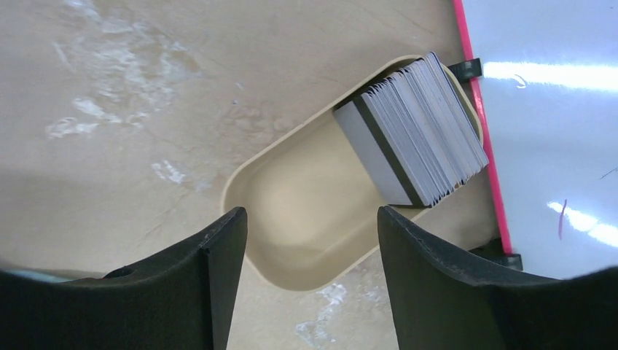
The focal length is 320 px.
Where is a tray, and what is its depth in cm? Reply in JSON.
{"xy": [291, 189], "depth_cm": 25.1}
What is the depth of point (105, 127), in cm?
22.6
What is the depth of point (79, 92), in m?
0.22
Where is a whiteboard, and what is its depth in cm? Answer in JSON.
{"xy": [554, 109], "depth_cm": 22.2}
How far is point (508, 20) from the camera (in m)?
0.23
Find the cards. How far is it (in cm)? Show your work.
Pixel: (420, 127)
Edges: (382, 79), (450, 193)
Size in pixels = √((450 - 382)² + (193 - 79)²) = 133 px
Physical size ≈ 8.7 cm
Distance = focal length × physical size / size in pixels = 320 × 8.7 / 133 = 20.9 cm
